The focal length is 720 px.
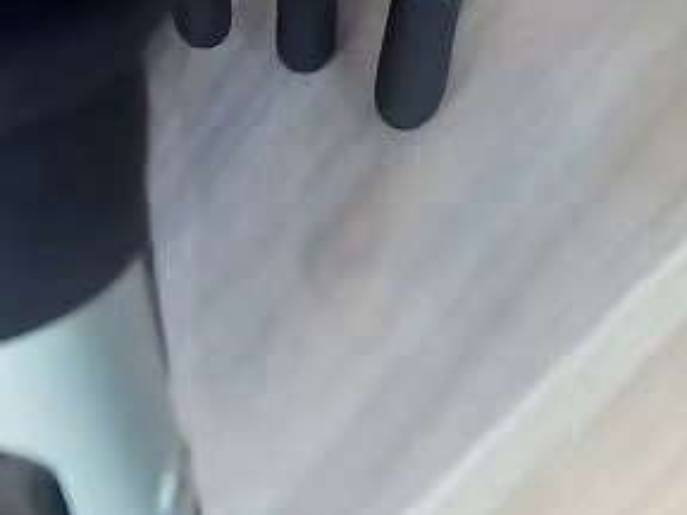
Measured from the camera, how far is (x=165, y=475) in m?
0.077

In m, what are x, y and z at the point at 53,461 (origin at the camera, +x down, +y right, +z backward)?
(0.020, -0.028, -0.069)

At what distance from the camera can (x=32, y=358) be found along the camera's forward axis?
6.2cm

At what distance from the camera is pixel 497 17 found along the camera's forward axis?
0.367 ft

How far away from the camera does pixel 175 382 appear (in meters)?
0.136

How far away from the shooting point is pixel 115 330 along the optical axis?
6.6cm

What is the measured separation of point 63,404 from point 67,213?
0.020m

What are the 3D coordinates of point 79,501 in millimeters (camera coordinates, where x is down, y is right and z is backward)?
(24, -26, -72)

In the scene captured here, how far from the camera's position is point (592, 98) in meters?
0.103

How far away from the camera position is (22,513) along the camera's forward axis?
2.77 inches

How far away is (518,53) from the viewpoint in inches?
4.32

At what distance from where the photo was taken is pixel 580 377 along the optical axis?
10.5 cm

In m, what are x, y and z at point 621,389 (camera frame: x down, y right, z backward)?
(0.019, 0.039, -0.113)
